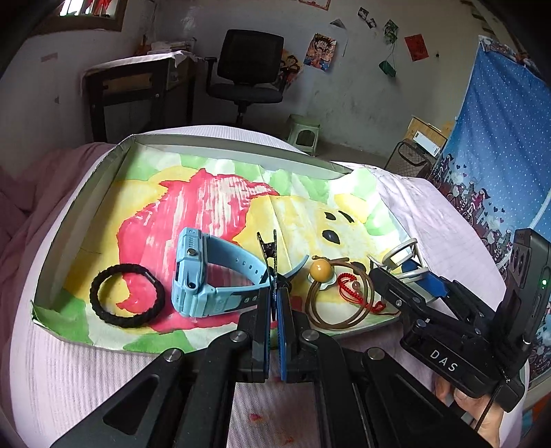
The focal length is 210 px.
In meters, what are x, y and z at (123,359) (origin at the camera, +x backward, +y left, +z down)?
(-0.090, 0.090, 0.073)

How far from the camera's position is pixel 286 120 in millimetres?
1831

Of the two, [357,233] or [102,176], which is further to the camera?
[357,233]

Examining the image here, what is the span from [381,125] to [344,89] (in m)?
0.665

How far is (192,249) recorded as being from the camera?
0.109 m

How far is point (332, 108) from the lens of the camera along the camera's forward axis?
1.795 m

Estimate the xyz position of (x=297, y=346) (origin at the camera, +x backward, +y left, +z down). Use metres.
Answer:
(-0.072, -0.010, 0.040)

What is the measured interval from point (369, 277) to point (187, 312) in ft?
0.463

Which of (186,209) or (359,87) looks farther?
(359,87)

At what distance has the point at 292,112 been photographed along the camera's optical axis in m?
1.785

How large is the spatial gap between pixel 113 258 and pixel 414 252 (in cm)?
27.3

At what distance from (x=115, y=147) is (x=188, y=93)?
1759 millimetres

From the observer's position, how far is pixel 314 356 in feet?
0.223

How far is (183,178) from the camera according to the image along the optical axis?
22.1 centimetres

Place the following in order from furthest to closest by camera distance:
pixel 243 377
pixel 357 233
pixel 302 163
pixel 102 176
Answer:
pixel 302 163 > pixel 357 233 > pixel 102 176 > pixel 243 377

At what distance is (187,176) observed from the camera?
0.739 feet

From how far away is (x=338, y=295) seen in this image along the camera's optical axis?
0.568ft
